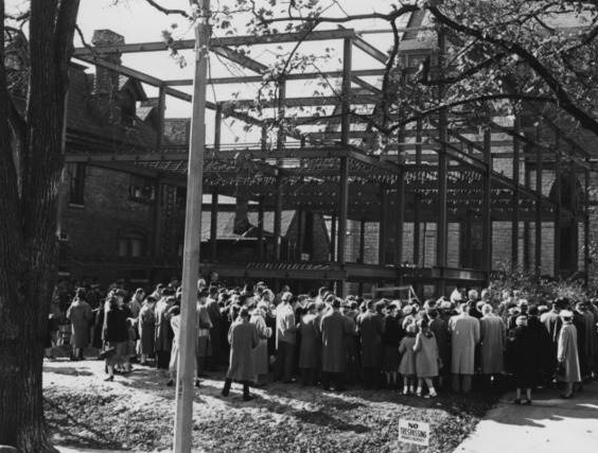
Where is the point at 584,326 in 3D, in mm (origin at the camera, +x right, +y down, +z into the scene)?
(6100, 2133, 18003)

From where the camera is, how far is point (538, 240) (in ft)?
122

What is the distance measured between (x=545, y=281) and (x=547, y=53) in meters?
26.9

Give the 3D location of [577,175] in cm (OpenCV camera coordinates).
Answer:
(1627, -296, 4899)

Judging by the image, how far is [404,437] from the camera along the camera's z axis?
11.8m

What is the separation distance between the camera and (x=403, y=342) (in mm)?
16607

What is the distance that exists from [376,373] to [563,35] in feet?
27.3

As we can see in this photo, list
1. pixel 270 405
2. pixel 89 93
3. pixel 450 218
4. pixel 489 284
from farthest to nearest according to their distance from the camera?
pixel 450 218 > pixel 89 93 > pixel 489 284 > pixel 270 405

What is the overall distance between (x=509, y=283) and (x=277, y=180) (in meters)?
10.3

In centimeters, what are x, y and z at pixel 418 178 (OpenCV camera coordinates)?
(476, -190, 3377)

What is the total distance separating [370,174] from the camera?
31.2 meters

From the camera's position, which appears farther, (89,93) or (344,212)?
(89,93)

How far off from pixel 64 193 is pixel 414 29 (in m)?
22.1

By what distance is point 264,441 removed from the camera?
14.3 m

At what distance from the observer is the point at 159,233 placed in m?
36.5

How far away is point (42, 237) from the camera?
10348 millimetres

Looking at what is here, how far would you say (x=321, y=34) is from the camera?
81.6 ft

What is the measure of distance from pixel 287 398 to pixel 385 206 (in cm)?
1804

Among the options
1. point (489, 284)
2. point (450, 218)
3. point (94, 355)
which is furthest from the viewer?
point (450, 218)

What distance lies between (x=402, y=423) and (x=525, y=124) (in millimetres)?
33827

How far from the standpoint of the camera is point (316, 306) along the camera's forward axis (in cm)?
1837
